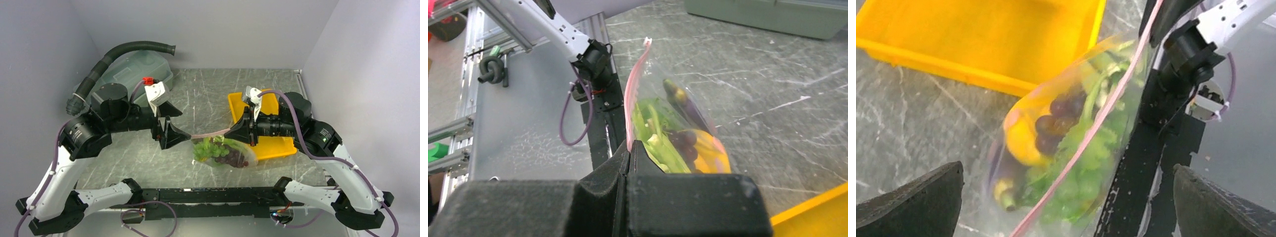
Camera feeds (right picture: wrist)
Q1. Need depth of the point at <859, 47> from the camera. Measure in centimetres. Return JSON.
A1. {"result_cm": 55.9}

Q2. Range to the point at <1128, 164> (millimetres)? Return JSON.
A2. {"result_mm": 592}

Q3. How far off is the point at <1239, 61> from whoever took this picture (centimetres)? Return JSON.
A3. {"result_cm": 71.8}

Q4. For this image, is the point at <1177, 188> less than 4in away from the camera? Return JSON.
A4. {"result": false}

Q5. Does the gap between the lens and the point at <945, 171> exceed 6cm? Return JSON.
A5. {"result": true}

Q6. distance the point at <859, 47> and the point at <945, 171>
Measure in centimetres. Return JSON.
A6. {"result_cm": 51.9}

